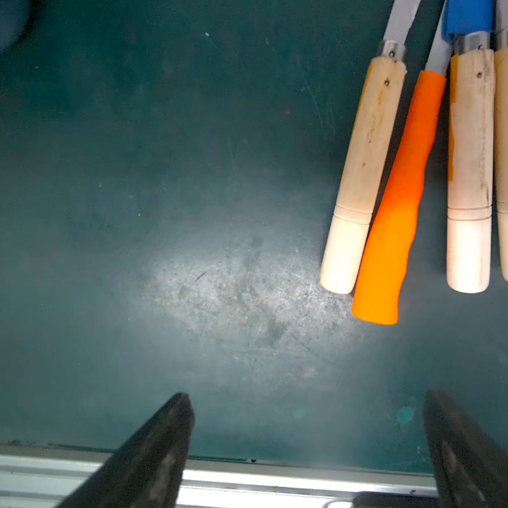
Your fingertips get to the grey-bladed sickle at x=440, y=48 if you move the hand 8 centimeters to the right, 11 centimeters up and 13 centimeters forward.
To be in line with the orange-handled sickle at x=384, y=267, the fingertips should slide 5 centimeters to the right.
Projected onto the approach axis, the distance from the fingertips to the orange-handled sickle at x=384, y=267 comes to 9 centimeters.
